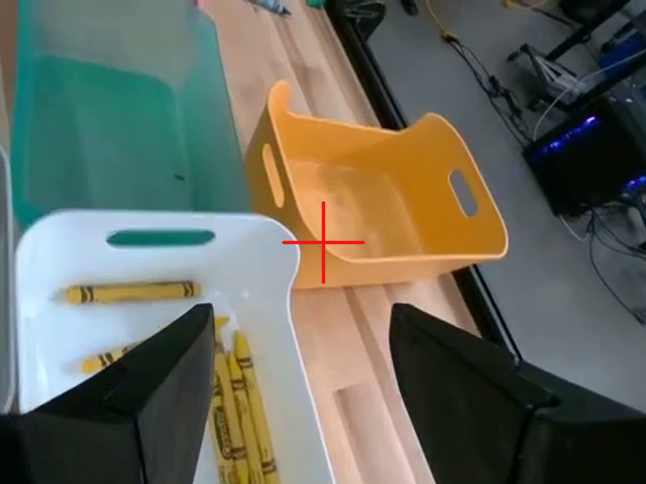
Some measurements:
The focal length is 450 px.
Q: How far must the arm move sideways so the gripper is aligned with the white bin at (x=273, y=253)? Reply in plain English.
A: 0.3 inches left or so.
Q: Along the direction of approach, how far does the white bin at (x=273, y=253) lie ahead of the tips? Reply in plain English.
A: Something like 5.5 inches.
